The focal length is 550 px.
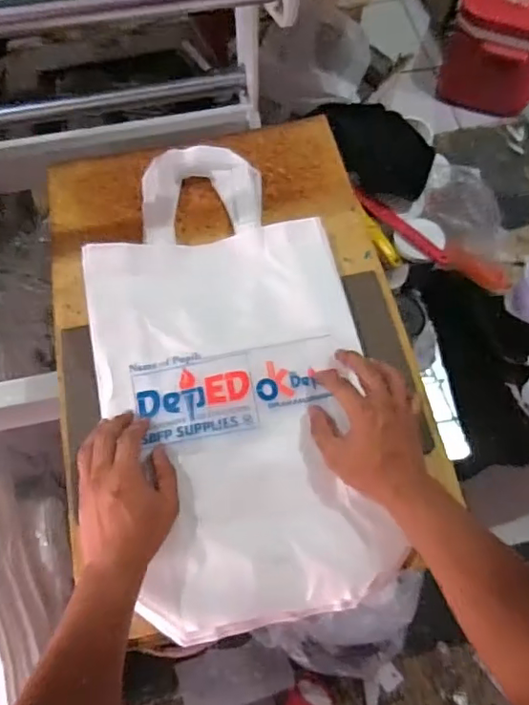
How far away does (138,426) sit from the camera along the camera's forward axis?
0.578 metres

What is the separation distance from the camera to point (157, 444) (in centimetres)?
57.3

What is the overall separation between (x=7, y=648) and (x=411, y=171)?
1035 millimetres

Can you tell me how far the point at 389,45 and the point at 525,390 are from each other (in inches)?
69.39

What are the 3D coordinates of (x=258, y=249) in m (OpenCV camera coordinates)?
(-0.007, -0.124, 0.669)

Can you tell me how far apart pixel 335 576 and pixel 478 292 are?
0.776m

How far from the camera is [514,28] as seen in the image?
1775mm

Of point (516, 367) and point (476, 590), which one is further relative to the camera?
point (516, 367)

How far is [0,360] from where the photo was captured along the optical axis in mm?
1003

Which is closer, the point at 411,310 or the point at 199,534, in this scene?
the point at 199,534

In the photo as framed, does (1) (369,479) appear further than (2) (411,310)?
No

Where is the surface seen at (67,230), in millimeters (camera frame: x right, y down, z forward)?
(-256, -158, 719)

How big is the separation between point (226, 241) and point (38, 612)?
21.17 inches

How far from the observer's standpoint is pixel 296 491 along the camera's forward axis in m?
0.567

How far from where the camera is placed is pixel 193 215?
0.737 metres

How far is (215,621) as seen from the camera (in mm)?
515

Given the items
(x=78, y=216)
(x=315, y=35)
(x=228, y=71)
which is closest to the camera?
(x=78, y=216)

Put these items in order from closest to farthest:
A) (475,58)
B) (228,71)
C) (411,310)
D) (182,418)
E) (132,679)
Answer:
1. (182,418)
2. (411,310)
3. (228,71)
4. (132,679)
5. (475,58)

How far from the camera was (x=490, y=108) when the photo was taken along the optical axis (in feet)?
6.297

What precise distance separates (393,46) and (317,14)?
812 mm

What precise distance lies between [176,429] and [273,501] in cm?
12.6

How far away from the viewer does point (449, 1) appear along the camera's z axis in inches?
81.32

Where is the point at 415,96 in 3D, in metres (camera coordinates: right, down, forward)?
(0.555, -0.937, 2.033)
